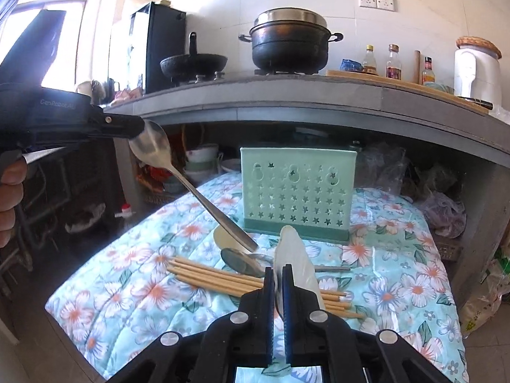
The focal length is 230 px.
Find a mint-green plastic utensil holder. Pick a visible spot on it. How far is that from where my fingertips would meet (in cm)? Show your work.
Where the fingertips would meet: at (278, 281), depth ≈ 12.9 cm
Mint-green plastic utensil holder: at (297, 193), depth ≈ 34.2 cm
Ahead = object depth - fingertip depth = 34.2 - 12.9 = 21.3 cm
Right of the fingertips ≈ 3.2 cm
Down from the fingertips ≈ -7.6 cm
Straight-line distance = sqrt(ahead^2 + right^2 + down^2) = sqrt(21.3^2 + 3.2^2 + (-7.6)^2) = 22.8 cm
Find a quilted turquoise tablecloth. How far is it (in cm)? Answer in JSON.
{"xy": [132, 281], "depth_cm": 25.0}
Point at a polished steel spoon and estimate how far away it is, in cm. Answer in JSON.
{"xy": [153, 149], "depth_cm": 16.7}
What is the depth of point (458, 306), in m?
0.591
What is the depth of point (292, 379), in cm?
16.2
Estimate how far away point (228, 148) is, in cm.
118.4
